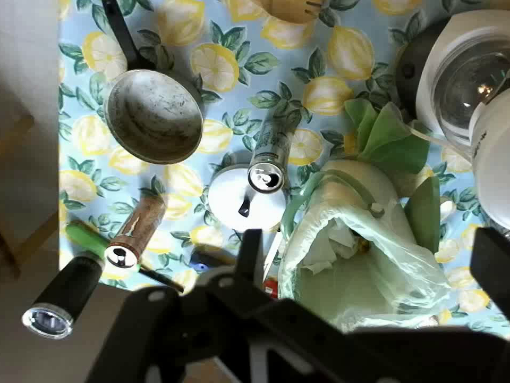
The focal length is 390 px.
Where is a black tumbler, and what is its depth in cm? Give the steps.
Pixel: (63, 298)
Endpoints: (50, 281), (82, 309)
Apparent span = √((82 − 50)² + (309 − 281)²) = 43 px
Physical span ≈ 8.5 cm
Distance from the camera = focal length × physical span ÷ apparent span = 390 × 8.5 ÷ 43 = 77.1 cm
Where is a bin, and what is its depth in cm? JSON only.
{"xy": [392, 213], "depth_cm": 58.4}
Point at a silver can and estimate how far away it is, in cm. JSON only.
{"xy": [273, 152], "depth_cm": 57.2}
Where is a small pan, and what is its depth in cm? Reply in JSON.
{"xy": [155, 117], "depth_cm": 68.2}
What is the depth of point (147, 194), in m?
0.781
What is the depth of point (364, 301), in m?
0.646
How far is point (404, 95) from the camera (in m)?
0.613
